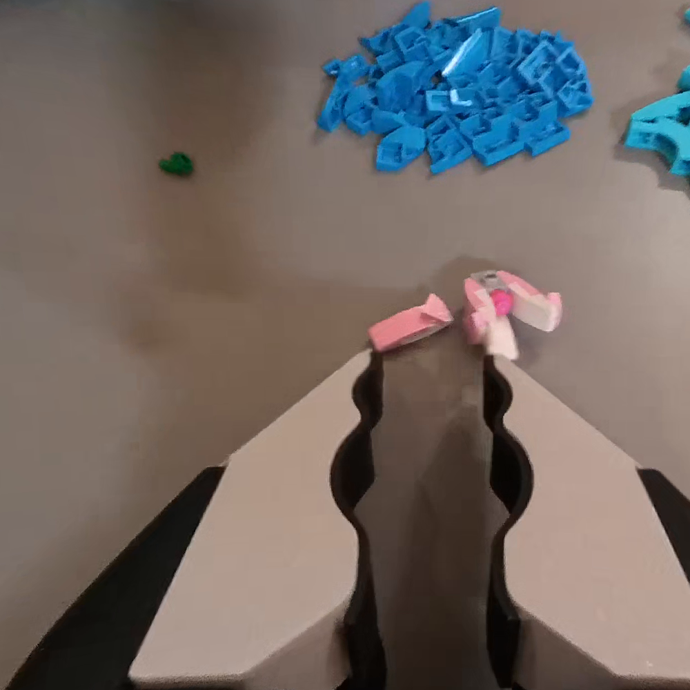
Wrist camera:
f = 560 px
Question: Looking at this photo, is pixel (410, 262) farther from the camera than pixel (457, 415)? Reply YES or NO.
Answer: YES.

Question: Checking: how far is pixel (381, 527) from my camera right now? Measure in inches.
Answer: Roughly 6 inches.

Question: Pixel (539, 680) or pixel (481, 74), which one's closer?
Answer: Pixel (539, 680).

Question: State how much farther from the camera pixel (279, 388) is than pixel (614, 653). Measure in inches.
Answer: Roughly 4 inches.

